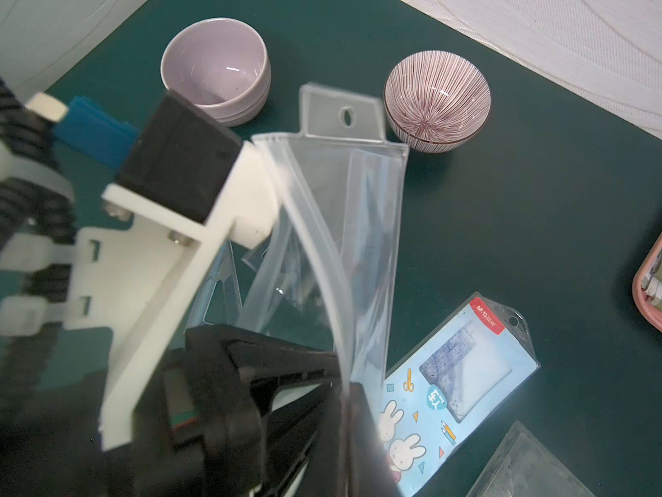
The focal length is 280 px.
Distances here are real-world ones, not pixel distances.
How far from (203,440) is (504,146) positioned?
397 millimetres

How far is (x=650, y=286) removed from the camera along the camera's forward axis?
268 mm

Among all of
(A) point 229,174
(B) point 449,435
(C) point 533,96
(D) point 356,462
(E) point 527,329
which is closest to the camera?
(D) point 356,462

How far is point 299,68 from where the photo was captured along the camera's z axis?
0.378 m

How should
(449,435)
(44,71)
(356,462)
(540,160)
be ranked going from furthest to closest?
(44,71), (540,160), (449,435), (356,462)

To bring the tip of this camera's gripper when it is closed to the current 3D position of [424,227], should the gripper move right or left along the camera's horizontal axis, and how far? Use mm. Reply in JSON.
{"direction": "right", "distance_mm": 102}

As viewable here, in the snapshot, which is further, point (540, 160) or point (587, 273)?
point (540, 160)

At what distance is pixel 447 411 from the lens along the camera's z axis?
25.7 centimetres

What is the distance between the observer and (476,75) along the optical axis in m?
0.301

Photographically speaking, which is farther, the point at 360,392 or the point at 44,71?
the point at 44,71

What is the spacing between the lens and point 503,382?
0.263 meters

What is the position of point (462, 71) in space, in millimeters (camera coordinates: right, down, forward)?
(151, -190, 309)

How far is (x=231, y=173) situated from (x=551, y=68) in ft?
1.581

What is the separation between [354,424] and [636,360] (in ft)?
1.187

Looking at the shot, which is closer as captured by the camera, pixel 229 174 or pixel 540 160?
pixel 229 174

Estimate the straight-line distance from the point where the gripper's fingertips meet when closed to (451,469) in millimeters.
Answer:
234

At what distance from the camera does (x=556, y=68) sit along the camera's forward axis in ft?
1.191

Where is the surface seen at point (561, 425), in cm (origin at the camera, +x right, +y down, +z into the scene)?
(21.8, 15.6, 25.7)

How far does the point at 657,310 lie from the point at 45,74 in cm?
77.1

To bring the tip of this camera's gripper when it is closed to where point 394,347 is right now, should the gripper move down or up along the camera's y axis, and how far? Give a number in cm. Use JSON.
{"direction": "down", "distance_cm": 4.4}

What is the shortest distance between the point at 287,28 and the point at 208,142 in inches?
16.18

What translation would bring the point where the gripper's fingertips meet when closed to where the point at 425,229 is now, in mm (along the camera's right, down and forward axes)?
(103, -69, 216)

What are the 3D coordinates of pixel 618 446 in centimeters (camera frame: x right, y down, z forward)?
(26.7, 17.2, 25.0)

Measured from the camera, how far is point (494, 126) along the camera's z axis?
344mm

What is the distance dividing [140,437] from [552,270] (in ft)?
1.196

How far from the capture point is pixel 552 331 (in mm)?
278

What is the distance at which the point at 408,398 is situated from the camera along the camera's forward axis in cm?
26.3
